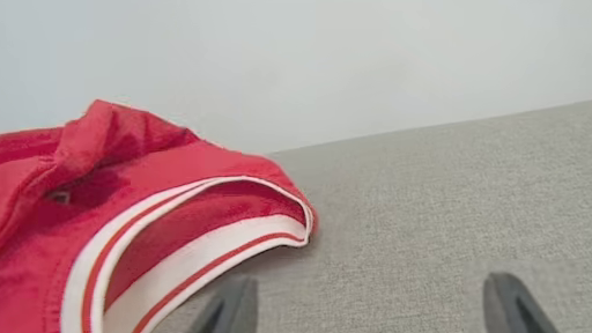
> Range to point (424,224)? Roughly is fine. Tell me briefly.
Around 30 cm.
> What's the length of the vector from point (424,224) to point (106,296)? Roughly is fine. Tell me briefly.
About 16 cm, straight-line.
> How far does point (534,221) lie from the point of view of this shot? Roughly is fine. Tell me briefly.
Around 28 cm.
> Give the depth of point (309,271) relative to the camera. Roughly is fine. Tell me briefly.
Somewhere near 28 cm.
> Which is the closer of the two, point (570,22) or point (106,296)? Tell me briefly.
Point (106,296), it seems.
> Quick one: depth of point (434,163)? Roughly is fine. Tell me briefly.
That's 37 cm.
